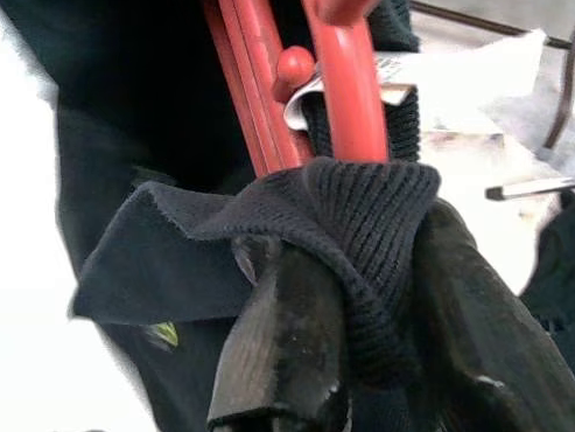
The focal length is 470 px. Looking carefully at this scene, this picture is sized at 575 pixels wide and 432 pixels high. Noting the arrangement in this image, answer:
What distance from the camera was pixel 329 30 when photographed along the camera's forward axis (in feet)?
0.241

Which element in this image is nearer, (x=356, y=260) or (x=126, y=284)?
(x=356, y=260)

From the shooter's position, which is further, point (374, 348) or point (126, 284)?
point (126, 284)

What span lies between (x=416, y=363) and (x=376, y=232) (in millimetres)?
19

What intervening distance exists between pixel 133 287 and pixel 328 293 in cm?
10.0

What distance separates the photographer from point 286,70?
101 millimetres

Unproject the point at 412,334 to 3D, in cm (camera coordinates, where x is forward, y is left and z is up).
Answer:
(6.7, -1.7, -1.7)

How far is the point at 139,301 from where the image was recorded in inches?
5.92

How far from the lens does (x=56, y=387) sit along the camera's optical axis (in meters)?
0.632

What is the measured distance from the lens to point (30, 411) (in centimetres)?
61.9

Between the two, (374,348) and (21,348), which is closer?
(374,348)

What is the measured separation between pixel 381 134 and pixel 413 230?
0.018 m

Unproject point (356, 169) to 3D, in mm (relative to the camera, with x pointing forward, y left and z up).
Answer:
(71, -10, 7)

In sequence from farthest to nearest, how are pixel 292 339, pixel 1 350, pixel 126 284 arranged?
1. pixel 1 350
2. pixel 126 284
3. pixel 292 339

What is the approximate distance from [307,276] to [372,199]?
1.6cm

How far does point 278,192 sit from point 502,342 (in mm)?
40

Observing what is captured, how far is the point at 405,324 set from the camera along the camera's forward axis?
67 mm

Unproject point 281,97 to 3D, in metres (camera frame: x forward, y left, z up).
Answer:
(0.112, 0.002, 0.028)

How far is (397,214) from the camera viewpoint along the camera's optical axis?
0.069 metres

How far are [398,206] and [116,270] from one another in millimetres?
102

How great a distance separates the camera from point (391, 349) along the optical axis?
0.216ft

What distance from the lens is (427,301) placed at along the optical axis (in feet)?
0.208

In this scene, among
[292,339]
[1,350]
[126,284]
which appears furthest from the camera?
[1,350]
